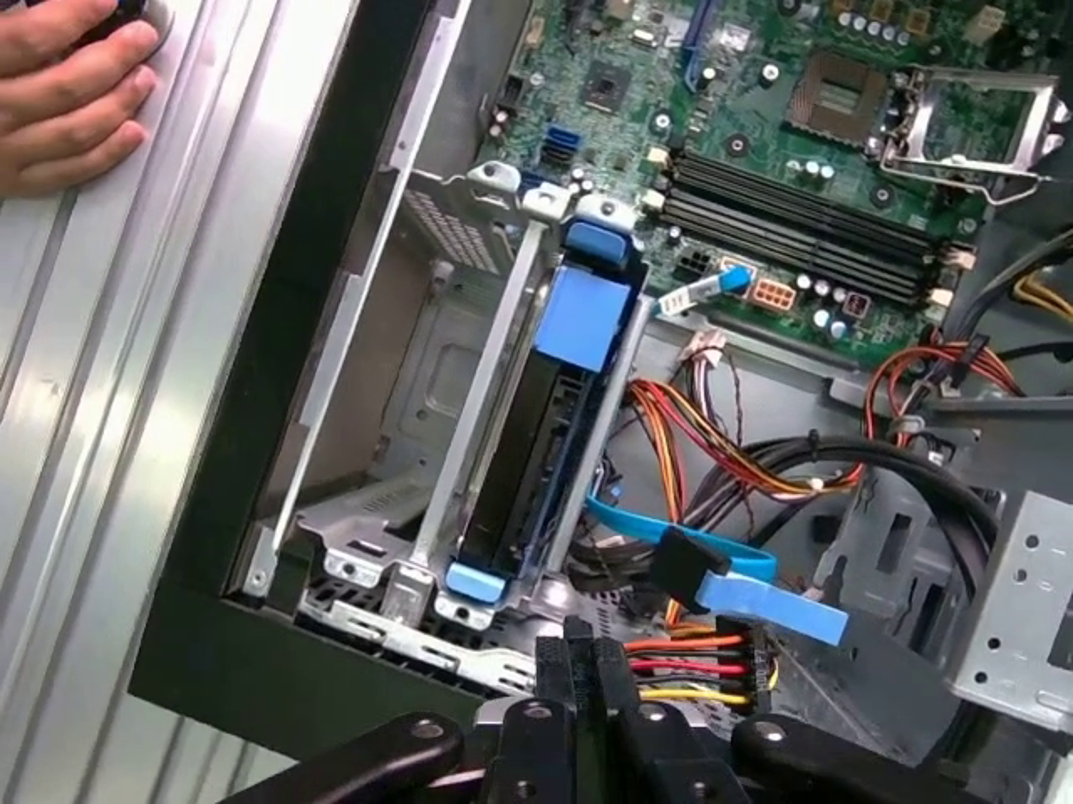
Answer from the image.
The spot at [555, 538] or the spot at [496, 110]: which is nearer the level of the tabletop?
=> spot at [496, 110]
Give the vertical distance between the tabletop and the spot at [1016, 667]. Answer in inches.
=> 6.2
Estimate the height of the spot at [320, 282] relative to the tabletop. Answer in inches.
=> 6.8
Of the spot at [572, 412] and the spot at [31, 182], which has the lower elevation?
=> spot at [31, 182]
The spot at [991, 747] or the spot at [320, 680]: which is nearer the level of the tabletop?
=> spot at [991, 747]
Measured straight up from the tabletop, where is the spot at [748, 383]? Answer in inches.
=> 0.0
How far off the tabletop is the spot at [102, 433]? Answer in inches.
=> 0.0
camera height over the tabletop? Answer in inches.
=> 13.7
